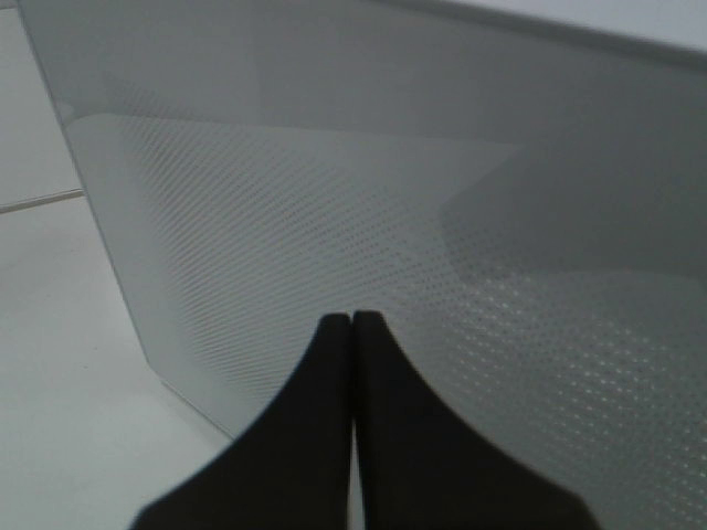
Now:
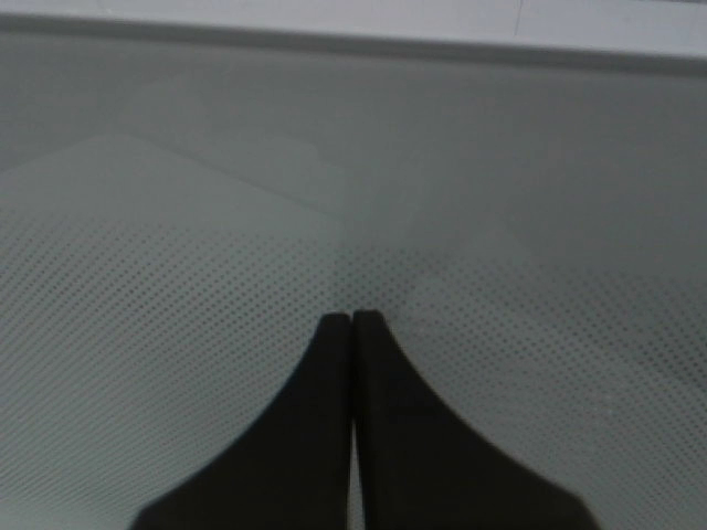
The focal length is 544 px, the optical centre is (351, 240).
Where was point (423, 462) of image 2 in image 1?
on the gripper
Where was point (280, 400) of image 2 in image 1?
on the gripper
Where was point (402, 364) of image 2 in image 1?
on the gripper
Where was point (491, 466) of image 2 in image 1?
on the gripper
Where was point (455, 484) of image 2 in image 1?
on the gripper
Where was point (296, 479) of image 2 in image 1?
on the gripper
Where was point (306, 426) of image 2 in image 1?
on the gripper
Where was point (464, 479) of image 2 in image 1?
on the gripper
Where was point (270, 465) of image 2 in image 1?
on the gripper
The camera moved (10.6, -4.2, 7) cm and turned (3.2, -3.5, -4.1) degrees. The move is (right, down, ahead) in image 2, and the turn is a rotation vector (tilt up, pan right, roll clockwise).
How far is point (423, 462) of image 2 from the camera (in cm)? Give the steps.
In image 1: it moves with the camera, so can't triangulate
Depth by eye ≈ 6.6 cm
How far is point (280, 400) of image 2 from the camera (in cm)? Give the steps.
In image 1: it moves with the camera, so can't triangulate
Depth by eye ≈ 8.4 cm
